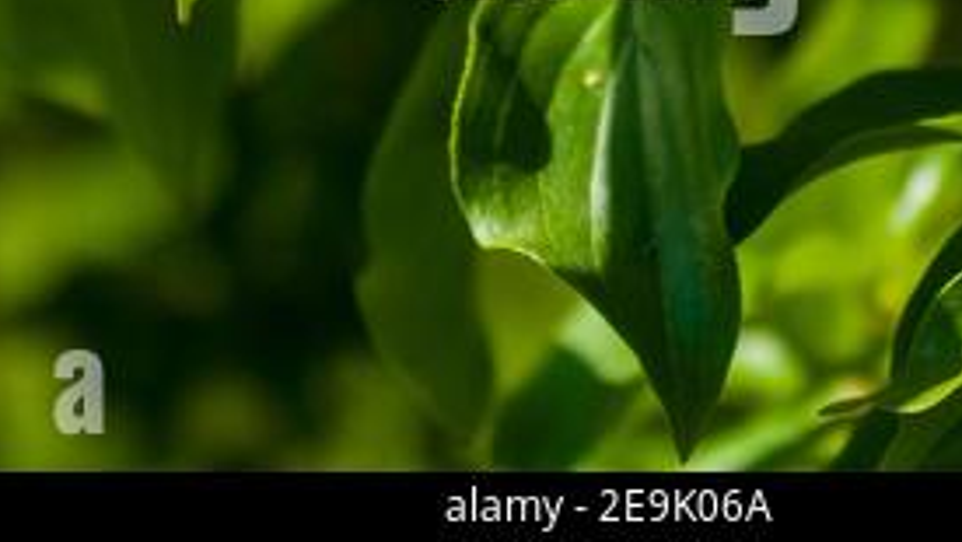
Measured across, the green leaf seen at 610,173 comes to 2.7 cm.
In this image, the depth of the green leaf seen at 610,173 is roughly 39.3 cm.
